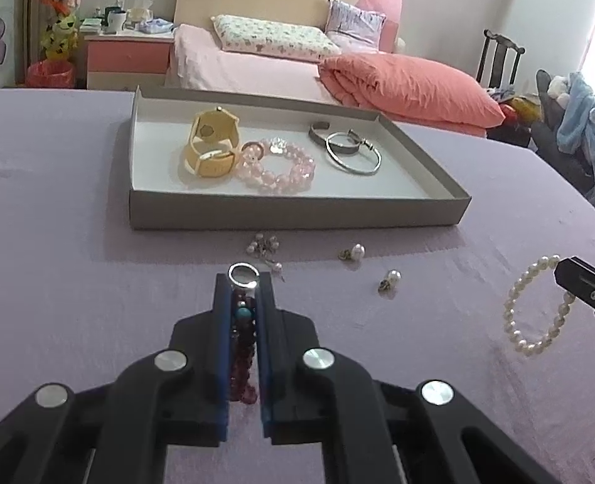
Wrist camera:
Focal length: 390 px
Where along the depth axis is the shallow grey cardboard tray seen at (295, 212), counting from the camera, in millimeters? Around 299 millimeters.
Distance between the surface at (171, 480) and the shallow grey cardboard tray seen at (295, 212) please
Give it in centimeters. approx 21.0 centimeters
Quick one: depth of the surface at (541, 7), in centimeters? 217.8 centimeters, roughly.
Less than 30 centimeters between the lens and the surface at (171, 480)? yep
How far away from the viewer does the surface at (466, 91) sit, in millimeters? I'd estimate 1400 millimeters.
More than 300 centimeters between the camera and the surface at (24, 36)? nope
